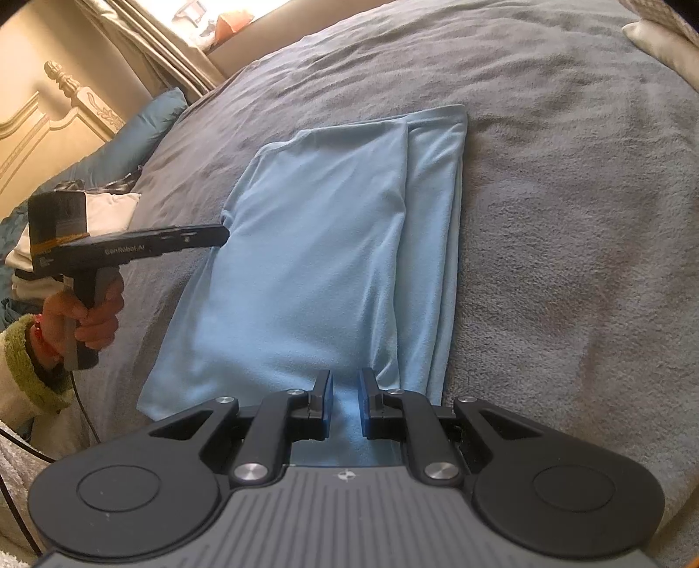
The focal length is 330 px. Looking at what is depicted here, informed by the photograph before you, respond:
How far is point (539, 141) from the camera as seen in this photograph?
0.660ft

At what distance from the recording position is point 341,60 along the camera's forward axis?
471 millimetres

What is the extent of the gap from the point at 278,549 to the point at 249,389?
0.171 m

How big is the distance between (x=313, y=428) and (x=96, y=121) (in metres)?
1.897

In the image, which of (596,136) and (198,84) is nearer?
(596,136)

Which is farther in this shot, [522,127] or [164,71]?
[164,71]

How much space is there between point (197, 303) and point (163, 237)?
0.229 ft

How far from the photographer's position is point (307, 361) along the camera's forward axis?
0.192 m

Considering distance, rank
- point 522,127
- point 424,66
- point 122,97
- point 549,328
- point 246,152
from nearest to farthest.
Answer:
point 549,328 → point 522,127 → point 424,66 → point 246,152 → point 122,97

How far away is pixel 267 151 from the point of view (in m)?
0.350

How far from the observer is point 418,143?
0.243 meters

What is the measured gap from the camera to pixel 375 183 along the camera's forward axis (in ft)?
0.791

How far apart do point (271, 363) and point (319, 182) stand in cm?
16.6

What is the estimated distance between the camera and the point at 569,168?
0.584ft

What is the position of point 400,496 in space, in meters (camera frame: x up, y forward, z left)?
(-0.037, 0.053, -0.010)

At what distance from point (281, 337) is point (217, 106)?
82.0 centimetres

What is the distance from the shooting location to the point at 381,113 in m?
0.308

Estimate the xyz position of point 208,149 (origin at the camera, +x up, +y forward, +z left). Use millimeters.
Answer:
(285, 527, 265)

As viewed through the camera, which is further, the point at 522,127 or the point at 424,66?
the point at 424,66

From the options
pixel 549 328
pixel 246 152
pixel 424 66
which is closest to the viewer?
pixel 549 328

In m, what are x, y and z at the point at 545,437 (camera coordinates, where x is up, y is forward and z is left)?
(-0.034, 0.065, -0.049)

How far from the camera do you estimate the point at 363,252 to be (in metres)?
0.217

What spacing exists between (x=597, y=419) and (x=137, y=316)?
0.459 m
